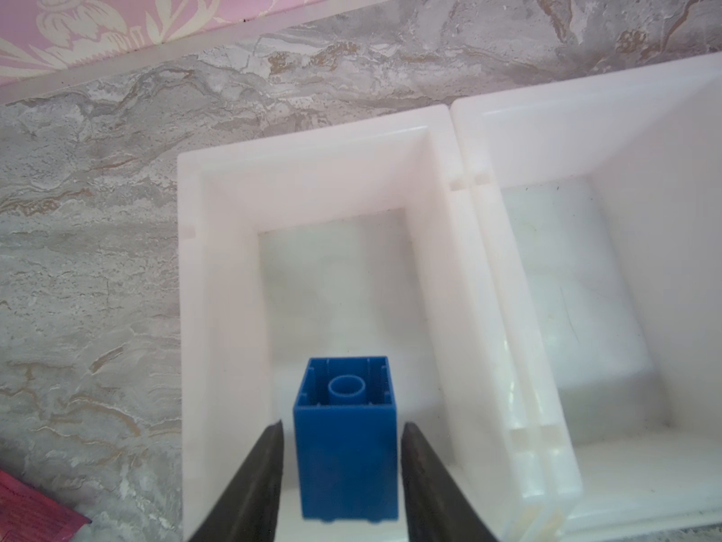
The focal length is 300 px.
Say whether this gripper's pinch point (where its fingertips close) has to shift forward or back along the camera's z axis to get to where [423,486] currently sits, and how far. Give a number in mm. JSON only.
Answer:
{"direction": "back", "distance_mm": 24}

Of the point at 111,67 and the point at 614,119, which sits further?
the point at 111,67

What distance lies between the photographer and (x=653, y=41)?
232mm

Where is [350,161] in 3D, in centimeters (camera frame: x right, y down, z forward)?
(-0.5, -4.7, 13.8)

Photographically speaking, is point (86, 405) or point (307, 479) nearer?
point (307, 479)

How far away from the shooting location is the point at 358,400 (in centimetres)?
9.8

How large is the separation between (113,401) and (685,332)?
0.322 m

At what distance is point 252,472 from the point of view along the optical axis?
0.072 meters

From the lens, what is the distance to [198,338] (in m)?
0.112

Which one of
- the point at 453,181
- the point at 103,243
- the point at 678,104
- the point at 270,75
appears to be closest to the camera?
the point at 453,181

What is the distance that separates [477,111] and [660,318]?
0.151 m

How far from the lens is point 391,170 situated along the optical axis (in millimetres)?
153

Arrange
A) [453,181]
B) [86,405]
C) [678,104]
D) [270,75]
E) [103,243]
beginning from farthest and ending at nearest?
1. [270,75]
2. [103,243]
3. [86,405]
4. [678,104]
5. [453,181]

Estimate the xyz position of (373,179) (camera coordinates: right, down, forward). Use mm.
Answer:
(6, -45, 159)

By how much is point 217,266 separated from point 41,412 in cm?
17.0

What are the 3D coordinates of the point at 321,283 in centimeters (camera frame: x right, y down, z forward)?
(-2.6, 0.7, 19.3)

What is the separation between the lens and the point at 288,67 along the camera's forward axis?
0.758 feet

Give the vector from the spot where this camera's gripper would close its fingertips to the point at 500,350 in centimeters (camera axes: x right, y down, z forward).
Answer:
(5.5, -2.3, 1.5)

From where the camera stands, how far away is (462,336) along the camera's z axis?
0.130 metres

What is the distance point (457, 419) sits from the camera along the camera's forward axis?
0.156 meters

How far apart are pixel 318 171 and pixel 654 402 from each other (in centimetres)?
21.6

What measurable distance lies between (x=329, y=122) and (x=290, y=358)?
15.7 centimetres

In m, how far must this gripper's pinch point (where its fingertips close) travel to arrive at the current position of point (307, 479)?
0.015

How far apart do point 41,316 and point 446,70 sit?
32.8 cm

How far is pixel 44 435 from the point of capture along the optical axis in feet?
0.579

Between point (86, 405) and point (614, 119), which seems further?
point (86, 405)

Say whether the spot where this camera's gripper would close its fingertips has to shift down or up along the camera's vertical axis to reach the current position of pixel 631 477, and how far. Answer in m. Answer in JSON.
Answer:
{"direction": "down", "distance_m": 0.034}
